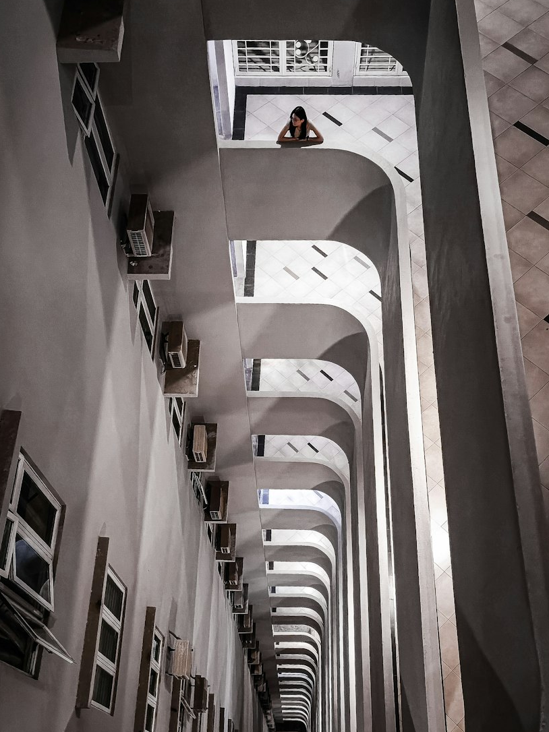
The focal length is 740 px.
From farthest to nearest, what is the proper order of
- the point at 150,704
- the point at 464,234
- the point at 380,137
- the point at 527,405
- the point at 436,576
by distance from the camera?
the point at 380,137 → the point at 150,704 → the point at 436,576 → the point at 464,234 → the point at 527,405

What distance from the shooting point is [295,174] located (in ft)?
24.3

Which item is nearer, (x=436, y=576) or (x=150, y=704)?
(x=436, y=576)

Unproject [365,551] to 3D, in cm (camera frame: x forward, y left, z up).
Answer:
(1019, -127, -259)

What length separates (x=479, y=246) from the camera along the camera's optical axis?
3.48 metres

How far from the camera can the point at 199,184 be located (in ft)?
21.9

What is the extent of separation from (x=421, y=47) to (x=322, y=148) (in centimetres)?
202

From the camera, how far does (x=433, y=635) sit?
5155 millimetres

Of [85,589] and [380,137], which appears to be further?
[380,137]

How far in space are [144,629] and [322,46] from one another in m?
9.48

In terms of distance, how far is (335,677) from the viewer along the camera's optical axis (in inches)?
701

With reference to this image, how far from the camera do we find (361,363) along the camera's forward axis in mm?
10219

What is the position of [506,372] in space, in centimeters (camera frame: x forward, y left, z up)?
(311, -99, -3)

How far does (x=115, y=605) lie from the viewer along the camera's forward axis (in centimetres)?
648

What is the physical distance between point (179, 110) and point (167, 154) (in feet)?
1.67

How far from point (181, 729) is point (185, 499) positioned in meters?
3.10

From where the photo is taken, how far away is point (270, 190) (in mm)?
7472

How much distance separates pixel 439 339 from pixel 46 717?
3.44 m

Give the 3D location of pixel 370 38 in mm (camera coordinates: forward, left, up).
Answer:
(5642, -723, 2457)

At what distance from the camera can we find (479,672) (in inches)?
138

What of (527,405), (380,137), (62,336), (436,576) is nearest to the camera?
(527,405)

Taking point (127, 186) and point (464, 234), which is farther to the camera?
point (127, 186)

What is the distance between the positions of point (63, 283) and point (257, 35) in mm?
2493
